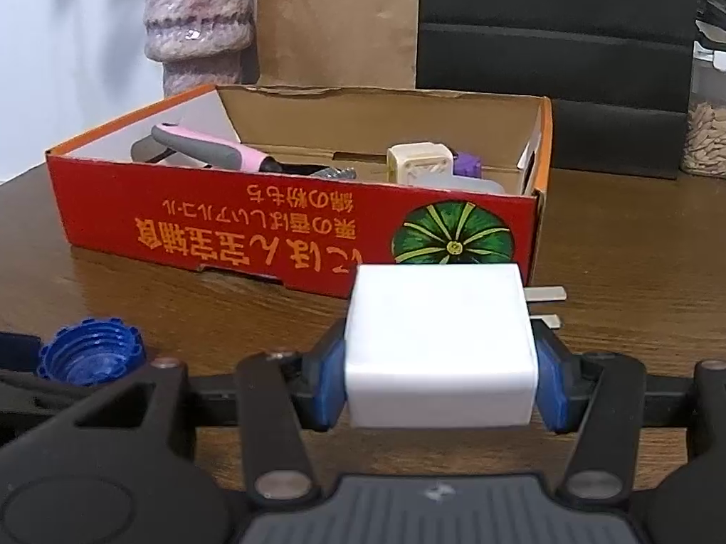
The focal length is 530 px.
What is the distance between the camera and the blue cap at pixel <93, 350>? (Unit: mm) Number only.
198
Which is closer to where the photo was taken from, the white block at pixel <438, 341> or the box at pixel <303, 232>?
white block
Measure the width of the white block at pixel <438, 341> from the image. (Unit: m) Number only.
0.045
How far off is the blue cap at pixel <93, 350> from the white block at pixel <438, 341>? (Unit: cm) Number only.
17.9
